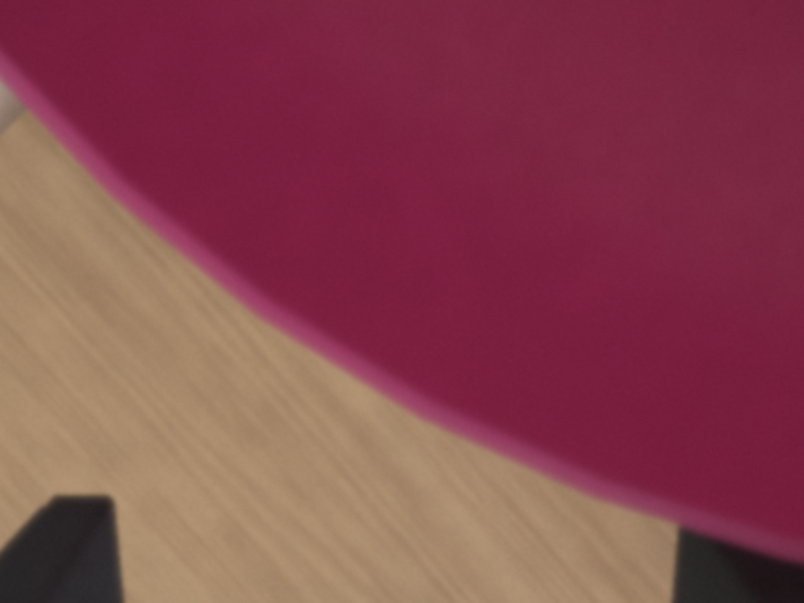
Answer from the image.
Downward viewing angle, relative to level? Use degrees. 82
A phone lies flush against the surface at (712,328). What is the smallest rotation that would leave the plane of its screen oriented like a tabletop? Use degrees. 56
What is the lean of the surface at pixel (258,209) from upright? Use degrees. 12
